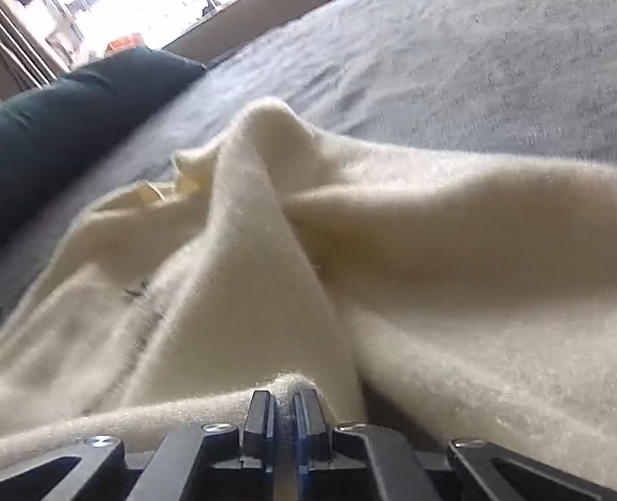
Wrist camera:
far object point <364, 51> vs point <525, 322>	point <364, 51>
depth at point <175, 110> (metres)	1.102
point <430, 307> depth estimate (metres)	0.195
